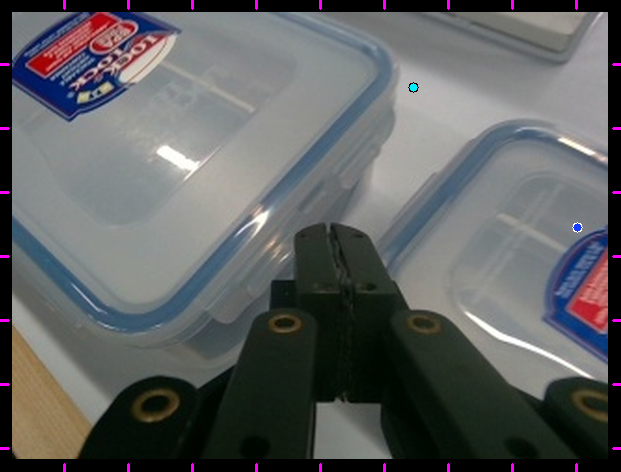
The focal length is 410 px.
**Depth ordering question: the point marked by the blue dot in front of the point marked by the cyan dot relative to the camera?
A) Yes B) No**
A

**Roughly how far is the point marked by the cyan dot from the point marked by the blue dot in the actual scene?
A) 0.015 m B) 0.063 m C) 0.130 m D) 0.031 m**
C

